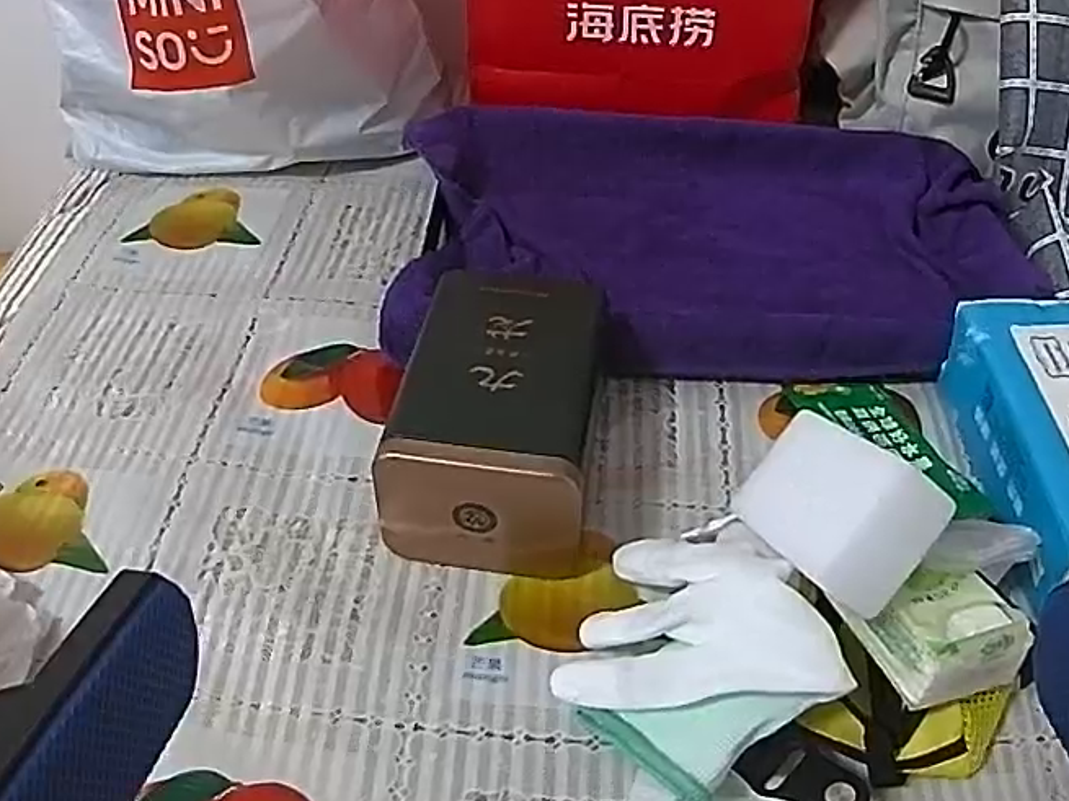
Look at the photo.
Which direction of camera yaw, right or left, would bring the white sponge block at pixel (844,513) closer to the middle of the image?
right
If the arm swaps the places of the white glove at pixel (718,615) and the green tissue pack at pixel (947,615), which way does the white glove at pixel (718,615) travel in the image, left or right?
right
